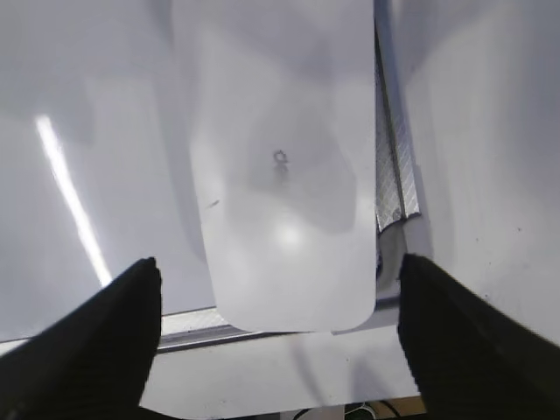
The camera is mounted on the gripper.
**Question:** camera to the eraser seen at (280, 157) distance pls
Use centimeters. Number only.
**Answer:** 13.8

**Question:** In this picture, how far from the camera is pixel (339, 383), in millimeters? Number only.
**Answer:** 223

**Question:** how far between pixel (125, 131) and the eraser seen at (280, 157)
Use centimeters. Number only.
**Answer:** 7.3

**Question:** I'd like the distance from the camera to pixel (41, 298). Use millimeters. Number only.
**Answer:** 204

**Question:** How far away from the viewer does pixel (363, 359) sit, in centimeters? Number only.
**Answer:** 21.6

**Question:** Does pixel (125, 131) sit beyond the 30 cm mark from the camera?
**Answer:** No

